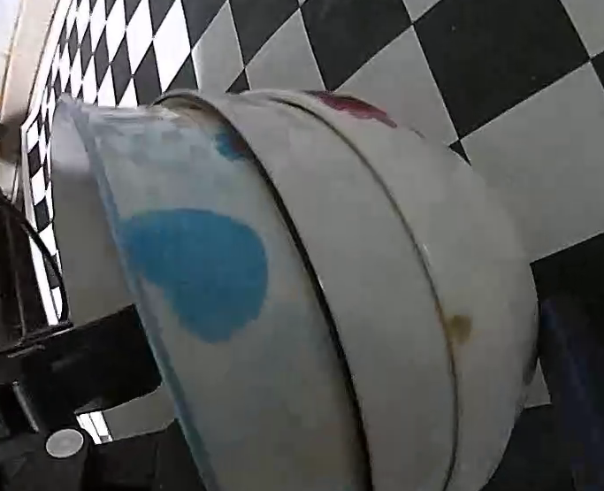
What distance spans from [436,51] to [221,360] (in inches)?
4.04

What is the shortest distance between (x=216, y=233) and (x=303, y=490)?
37 millimetres

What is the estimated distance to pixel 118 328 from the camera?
0.118m

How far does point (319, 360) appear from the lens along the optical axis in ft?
0.247

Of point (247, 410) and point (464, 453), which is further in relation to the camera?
point (464, 453)

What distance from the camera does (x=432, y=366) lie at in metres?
0.085

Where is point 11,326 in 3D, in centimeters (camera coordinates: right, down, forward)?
(-41.2, 12.4, 68.4)

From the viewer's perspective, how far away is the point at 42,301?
2.295 ft

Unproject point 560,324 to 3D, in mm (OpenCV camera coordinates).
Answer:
(49, 17, 98)

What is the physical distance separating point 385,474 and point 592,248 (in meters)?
0.068

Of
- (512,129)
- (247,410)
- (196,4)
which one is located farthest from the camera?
(196,4)

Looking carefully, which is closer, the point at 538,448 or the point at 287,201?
the point at 287,201

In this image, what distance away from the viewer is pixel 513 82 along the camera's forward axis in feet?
0.383

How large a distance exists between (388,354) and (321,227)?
21 mm

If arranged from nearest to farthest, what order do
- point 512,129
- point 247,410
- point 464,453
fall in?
point 247,410 → point 464,453 → point 512,129

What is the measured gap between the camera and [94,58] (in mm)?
380

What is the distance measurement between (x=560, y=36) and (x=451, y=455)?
0.091 metres

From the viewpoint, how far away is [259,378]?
0.070 metres

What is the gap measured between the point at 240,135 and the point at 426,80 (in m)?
0.074

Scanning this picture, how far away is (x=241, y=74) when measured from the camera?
0.211 metres

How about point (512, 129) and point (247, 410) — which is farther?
point (512, 129)

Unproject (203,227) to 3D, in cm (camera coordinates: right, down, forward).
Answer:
(-1.3, -0.2, 7.2)

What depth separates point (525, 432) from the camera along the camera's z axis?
0.134 m
